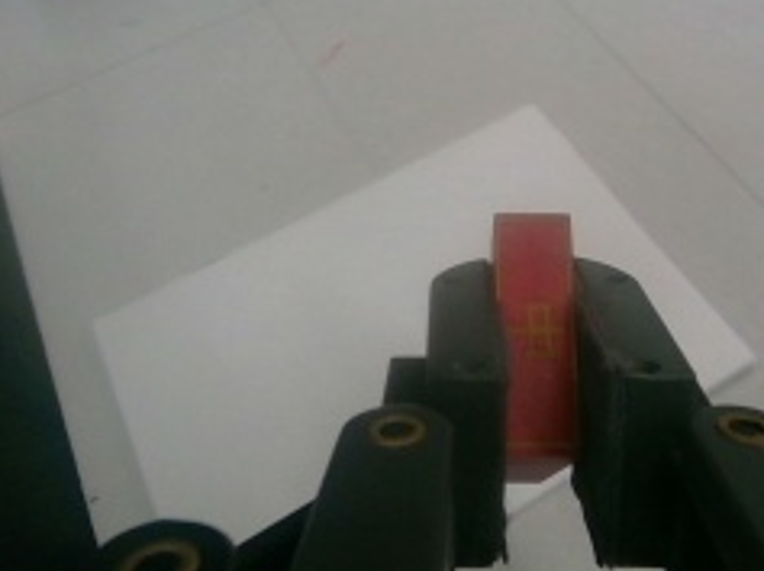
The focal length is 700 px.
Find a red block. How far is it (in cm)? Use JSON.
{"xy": [533, 337], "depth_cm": 9.3}
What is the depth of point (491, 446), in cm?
7.8
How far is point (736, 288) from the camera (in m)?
0.190
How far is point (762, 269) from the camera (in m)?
0.192
